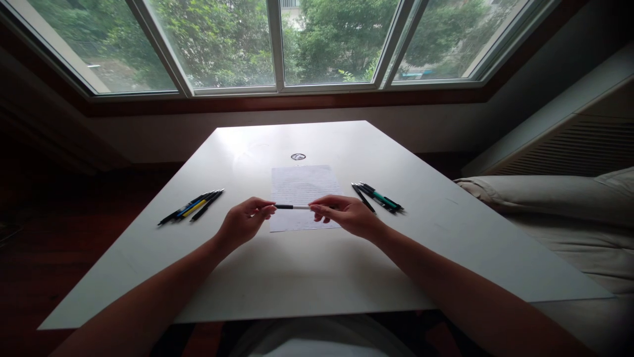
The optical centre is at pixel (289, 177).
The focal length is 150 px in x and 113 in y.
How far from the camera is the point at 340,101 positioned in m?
1.354

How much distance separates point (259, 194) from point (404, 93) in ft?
5.126

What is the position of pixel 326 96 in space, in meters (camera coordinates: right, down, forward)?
(0.306, -0.885, 1.276)

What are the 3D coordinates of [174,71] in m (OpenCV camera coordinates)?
(-0.755, -0.929, 1.014)

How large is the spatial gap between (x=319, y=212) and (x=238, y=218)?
5.86 inches

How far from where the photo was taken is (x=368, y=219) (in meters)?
0.254

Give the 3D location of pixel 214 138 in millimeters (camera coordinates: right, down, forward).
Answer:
(-398, -274, 820)

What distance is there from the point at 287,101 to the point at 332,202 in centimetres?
136.7

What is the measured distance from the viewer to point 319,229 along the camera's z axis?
365mm

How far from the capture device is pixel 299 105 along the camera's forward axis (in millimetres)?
1366

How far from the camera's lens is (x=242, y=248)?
344 millimetres

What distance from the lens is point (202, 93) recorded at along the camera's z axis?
1189 mm

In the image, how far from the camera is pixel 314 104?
138.1 cm

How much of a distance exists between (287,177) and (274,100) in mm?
1170

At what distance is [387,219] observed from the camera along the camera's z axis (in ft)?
1.223

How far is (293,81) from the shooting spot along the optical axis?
6.450 metres

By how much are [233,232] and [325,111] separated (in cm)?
162.2
